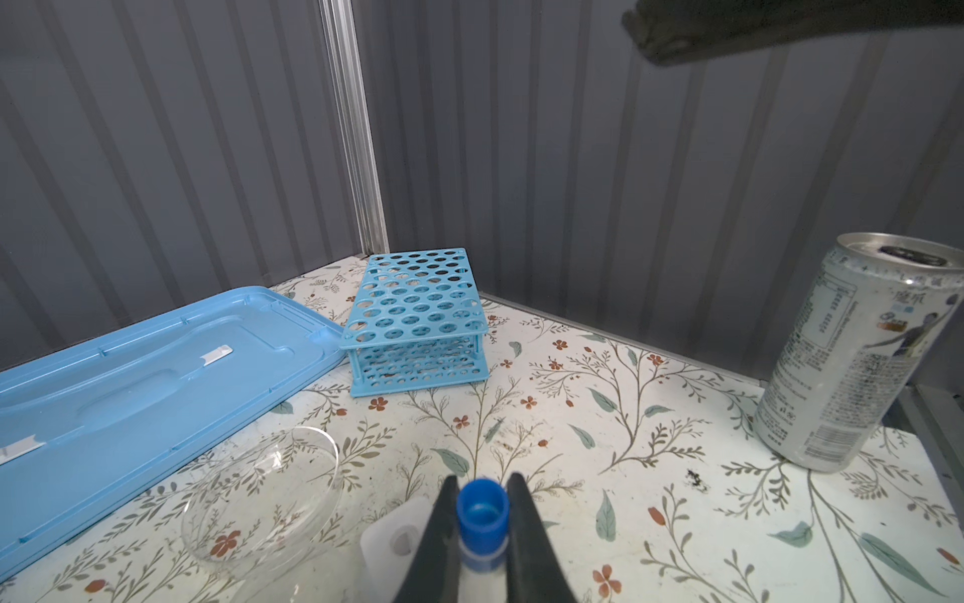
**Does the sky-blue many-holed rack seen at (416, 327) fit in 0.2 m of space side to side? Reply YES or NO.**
YES

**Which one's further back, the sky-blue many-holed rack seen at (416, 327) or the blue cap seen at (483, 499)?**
sky-blue many-holed rack

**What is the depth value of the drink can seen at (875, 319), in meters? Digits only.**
0.188

